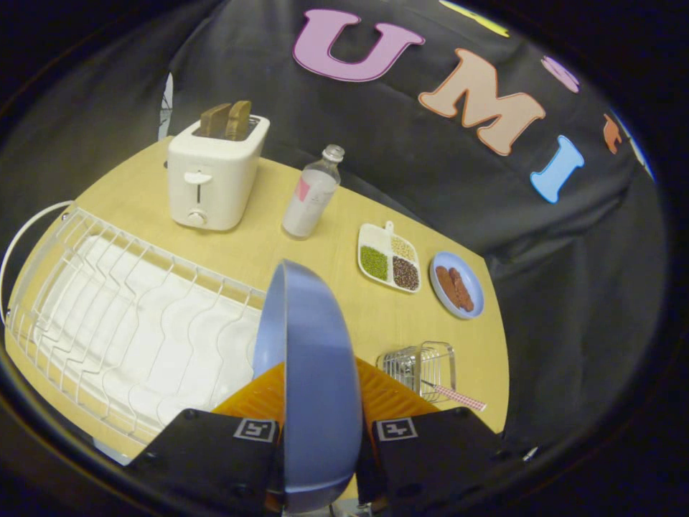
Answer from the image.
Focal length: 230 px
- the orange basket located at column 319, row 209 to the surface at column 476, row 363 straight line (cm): Orange basket not visible.
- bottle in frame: YES.
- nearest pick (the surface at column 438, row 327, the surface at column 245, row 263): surface at column 245, row 263
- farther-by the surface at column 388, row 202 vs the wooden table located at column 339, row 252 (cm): 33
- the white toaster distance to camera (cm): 26
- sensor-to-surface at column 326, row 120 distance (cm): 58
